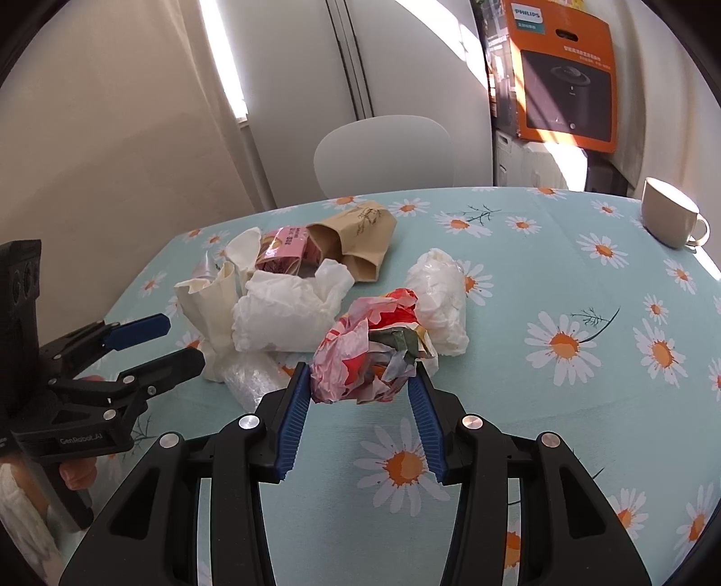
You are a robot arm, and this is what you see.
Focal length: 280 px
The camera's distance to the white wad seen at (440, 302) comes out to 5.9 inches.
The camera is separated from the crumpled red-and-pink wrapper seen at (374, 347) by 4.1 inches.
The z-distance from the camera to the point at (401, 105) is 33.1 inches.
The range from the camera to the point at (422, 219) is 12.0 inches.
Given the point at (350, 331) and the point at (137, 316), the farther one from the lens is the point at (137, 316).
The real-world distance between the point at (350, 331) and the white wad seen at (440, 302) is approximately 2.5 inches.
The Euclidean distance from the point at (401, 105) to the crumpled red-and-pink wrapper seen at (374, 347) measures 42.1 inches.
The camera is separated from the point at (543, 242) by 9.1 inches.
